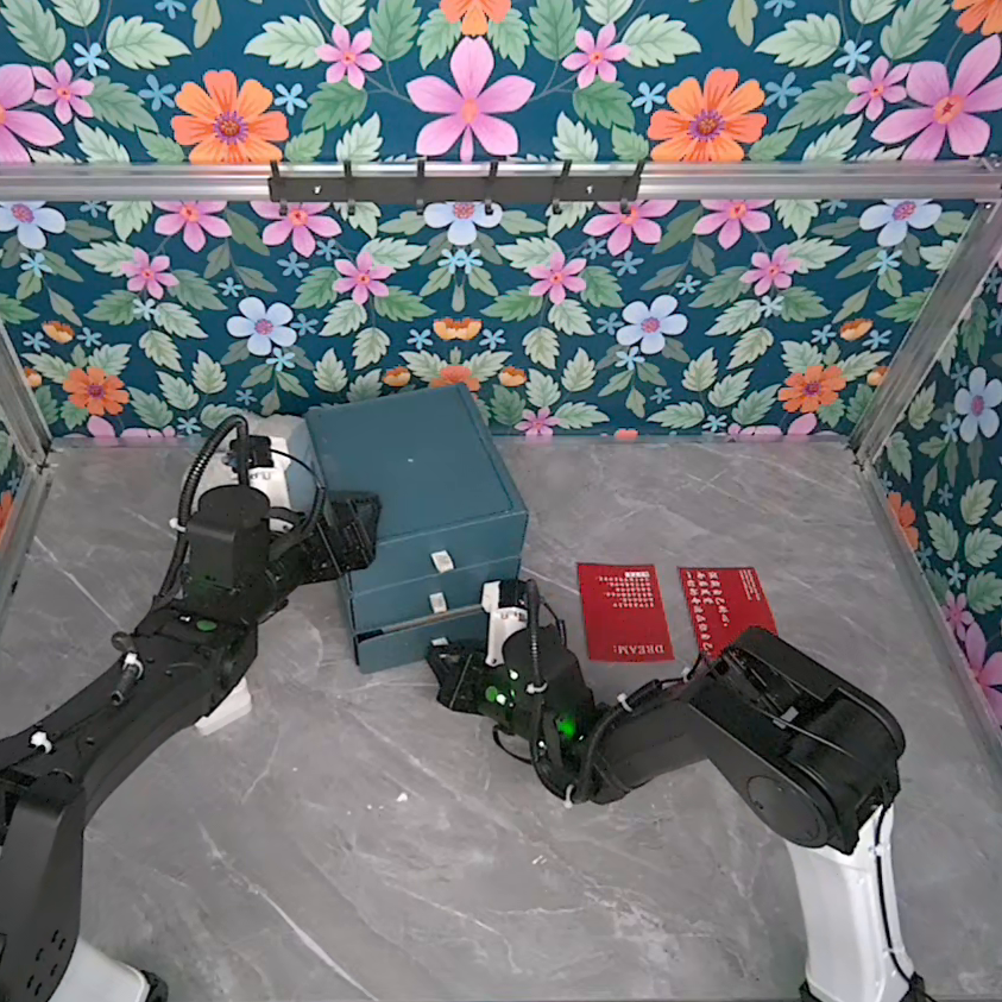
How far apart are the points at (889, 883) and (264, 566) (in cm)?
51.0
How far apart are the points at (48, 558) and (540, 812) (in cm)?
67.7
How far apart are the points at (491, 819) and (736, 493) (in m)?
0.57
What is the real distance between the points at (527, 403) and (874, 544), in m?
0.48
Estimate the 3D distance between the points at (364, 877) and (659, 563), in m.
0.52
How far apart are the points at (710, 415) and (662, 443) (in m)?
0.08
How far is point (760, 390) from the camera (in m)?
1.20
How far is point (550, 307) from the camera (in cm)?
110.1
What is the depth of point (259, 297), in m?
1.09
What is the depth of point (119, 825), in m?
0.88
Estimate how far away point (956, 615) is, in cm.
108.6
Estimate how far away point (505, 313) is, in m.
1.10
